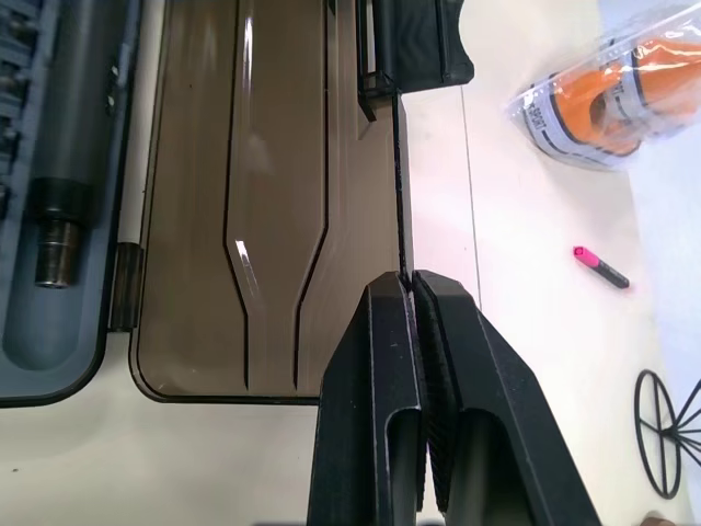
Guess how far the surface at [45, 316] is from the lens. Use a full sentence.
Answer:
From where the picture was taken, the surface at [45, 316] is about 12.5 cm away.
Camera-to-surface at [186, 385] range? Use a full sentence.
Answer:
Looking through the camera, the surface at [186, 385] is about 13.7 cm away.
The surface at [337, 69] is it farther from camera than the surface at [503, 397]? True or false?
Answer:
True.
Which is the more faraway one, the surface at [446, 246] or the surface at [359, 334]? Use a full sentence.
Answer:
Of the surface at [446, 246] and the surface at [359, 334], the one sitting further away is the surface at [446, 246].
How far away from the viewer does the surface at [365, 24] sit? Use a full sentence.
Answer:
The range from the camera to the surface at [365, 24] is 12.5 cm.
